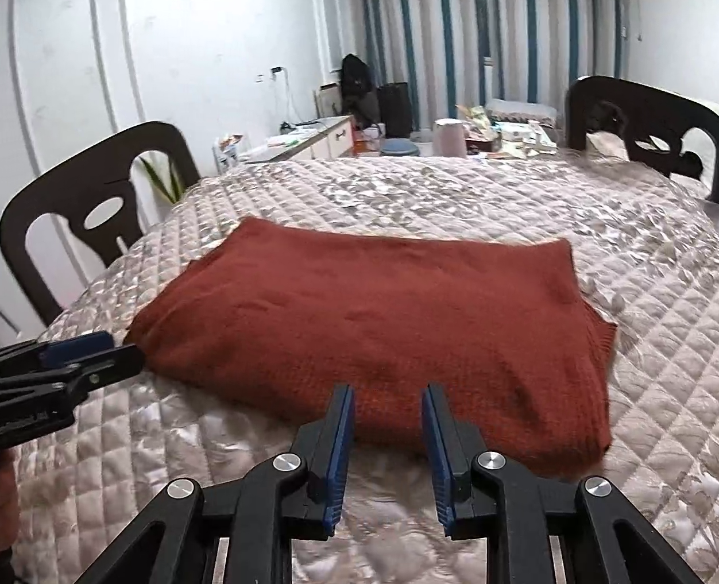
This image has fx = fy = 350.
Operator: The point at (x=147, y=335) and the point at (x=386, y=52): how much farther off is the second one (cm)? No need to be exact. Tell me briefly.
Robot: Approximately 329cm.
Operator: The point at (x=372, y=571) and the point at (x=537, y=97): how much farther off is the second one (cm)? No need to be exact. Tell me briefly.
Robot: Approximately 315cm.
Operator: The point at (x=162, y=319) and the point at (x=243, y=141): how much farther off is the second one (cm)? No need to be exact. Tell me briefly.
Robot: Approximately 161cm.
